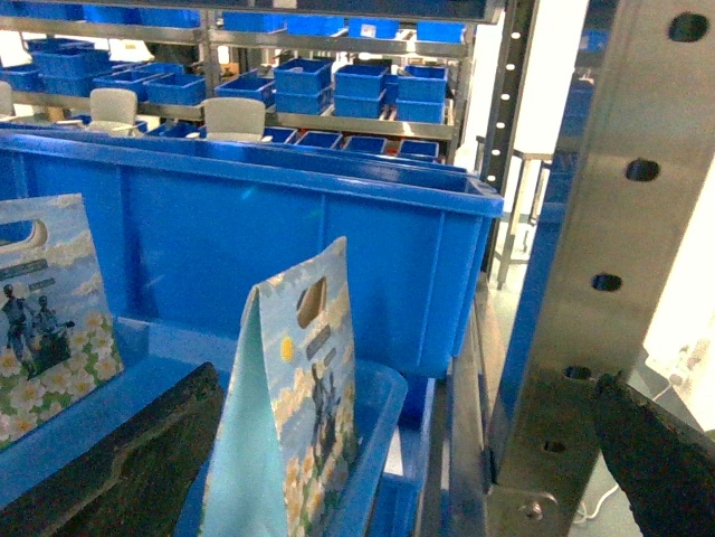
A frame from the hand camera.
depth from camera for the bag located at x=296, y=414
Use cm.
20.7

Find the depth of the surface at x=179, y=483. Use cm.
8.1

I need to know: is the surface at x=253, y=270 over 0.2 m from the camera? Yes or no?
Yes.

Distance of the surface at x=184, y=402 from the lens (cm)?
8.3

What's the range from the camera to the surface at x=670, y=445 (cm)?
7.6

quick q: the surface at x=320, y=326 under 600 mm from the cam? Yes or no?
Yes.

